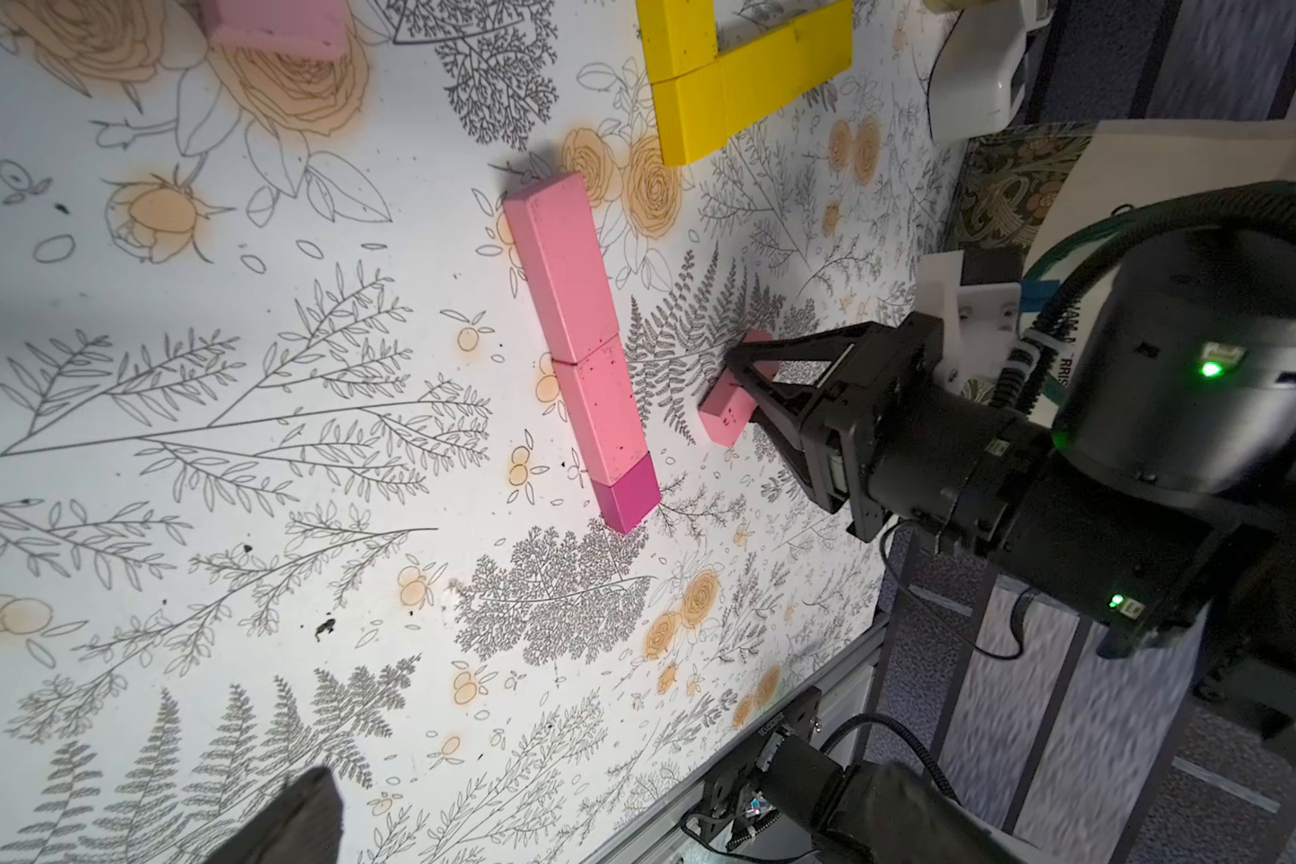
Does the pink block @ (555, 243) span less than 7.6 cm in width?
Answer: yes
On screen, must the pink brick @ (625, 501) move down or up to reach the pink block @ (555, 243)?
Answer: up
